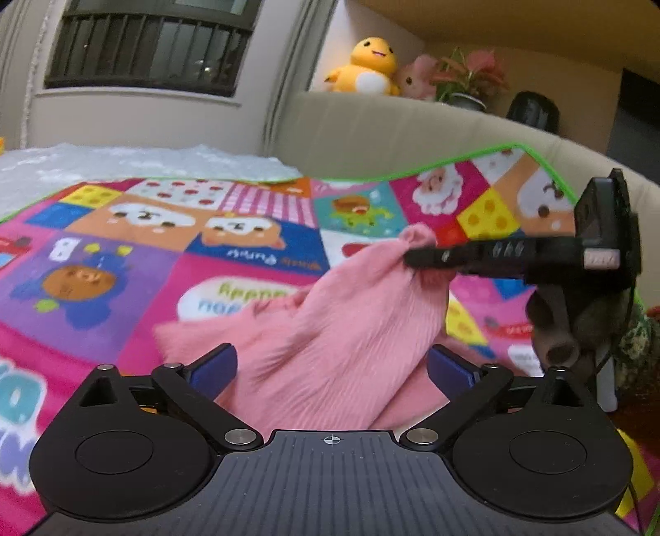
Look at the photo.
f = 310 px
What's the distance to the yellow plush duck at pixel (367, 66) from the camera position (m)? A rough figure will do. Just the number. 1.07
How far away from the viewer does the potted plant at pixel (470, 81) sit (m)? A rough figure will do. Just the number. 0.67
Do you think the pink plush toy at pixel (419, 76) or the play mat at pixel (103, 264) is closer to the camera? play mat
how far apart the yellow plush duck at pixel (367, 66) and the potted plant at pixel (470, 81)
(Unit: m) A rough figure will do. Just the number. 0.57
